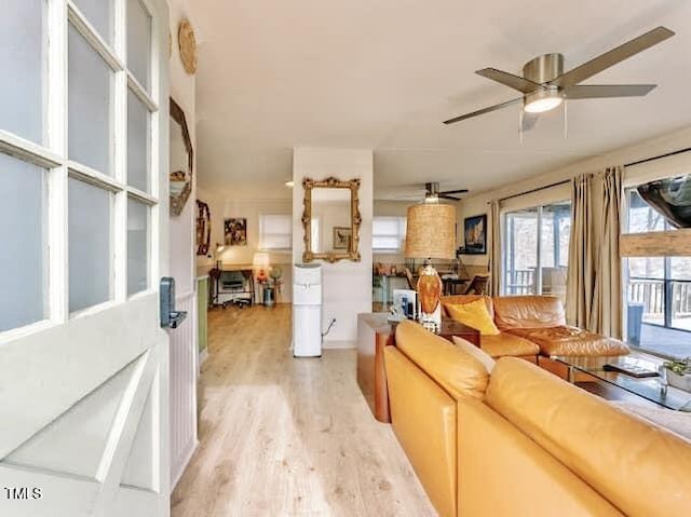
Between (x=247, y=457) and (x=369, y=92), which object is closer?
(x=247, y=457)

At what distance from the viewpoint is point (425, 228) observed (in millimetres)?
2461

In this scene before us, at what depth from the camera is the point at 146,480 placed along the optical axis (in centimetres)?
98

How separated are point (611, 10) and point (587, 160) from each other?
352 centimetres

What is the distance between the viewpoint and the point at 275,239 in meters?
8.41

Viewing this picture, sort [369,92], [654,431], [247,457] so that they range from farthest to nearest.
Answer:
[369,92] → [247,457] → [654,431]

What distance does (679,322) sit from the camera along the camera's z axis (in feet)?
13.9

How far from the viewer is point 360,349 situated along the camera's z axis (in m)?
3.10

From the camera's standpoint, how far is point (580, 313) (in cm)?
473

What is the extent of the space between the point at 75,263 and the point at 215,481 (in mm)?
1555

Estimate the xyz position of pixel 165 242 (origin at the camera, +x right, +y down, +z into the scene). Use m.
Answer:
(-0.53, -0.05, 1.11)

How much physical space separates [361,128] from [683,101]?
2703 millimetres

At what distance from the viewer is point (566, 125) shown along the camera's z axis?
12.1 ft

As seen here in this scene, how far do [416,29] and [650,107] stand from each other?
2.49 meters

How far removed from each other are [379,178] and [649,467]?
5805 millimetres

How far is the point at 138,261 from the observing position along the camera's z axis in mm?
989

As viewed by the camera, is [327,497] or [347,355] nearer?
[327,497]

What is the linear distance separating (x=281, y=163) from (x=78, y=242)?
471cm

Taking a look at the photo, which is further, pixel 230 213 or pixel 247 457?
pixel 230 213

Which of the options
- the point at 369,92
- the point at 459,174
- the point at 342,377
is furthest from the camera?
the point at 459,174

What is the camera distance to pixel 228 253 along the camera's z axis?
8.32 meters

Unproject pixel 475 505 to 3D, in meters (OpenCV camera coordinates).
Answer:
(0.40, 0.77, 1.17)

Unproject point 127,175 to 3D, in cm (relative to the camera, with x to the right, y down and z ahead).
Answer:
(-53, -20, 91)
